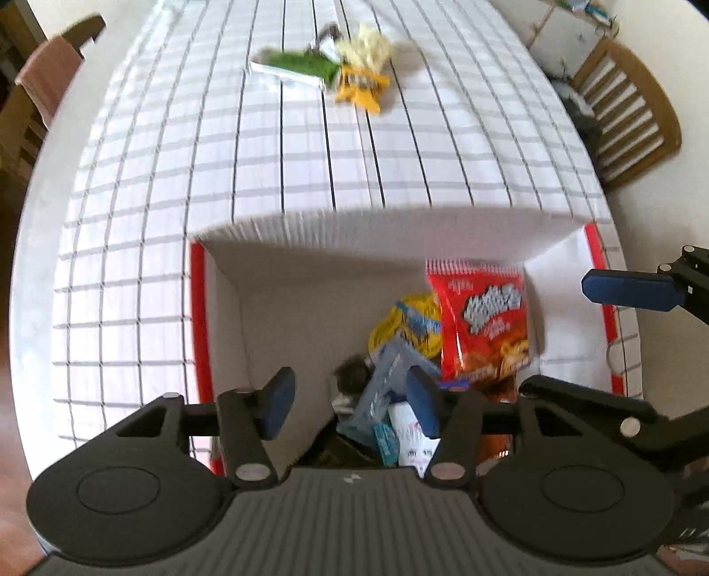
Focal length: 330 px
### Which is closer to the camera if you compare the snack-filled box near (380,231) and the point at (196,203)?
The snack-filled box near (380,231), it seems.

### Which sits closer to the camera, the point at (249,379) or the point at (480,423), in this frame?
The point at (480,423) is nearer.

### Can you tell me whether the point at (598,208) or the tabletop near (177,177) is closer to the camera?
The tabletop near (177,177) is nearer.

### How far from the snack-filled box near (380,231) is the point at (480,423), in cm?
That's roughly 14 centimeters.

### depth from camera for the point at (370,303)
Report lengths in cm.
Estimated at 27 centimeters.

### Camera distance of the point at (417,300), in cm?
Looks like 27 centimeters.

